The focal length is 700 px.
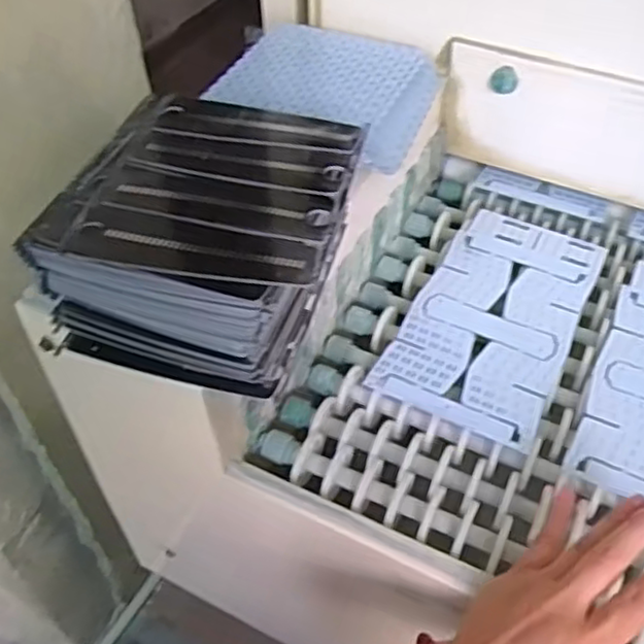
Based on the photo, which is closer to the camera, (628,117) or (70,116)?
(628,117)

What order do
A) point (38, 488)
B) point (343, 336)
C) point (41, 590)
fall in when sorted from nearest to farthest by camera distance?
point (343, 336) → point (38, 488) → point (41, 590)

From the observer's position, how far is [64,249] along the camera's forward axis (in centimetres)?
38.2

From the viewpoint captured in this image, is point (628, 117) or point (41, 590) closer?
point (628, 117)

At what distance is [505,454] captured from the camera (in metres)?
0.499

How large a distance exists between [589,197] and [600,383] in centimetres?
24.2

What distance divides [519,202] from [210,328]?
415 mm

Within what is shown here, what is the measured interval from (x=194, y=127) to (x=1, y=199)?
0.389 metres

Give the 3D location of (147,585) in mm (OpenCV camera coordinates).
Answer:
(-351, 534, 1440)

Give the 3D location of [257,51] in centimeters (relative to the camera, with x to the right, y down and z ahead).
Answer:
(-5.8, -24.6, 63.3)

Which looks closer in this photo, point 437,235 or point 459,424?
point 459,424

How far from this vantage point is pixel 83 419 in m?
0.573

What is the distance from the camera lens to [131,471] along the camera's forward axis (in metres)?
0.631

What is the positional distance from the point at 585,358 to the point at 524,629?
246 millimetres

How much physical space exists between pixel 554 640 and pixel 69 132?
2.344 ft

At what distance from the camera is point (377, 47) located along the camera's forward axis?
25.12 inches

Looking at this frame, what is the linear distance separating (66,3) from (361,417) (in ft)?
1.807

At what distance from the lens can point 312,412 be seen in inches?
21.19

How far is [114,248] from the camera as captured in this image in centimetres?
38.9

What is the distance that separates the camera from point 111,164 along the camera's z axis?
434mm

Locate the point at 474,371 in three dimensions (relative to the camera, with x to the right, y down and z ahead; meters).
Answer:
(0.119, 0.038, 0.541)

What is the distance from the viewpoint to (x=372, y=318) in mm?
605

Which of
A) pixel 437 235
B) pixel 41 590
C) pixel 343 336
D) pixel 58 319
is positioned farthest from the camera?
pixel 41 590
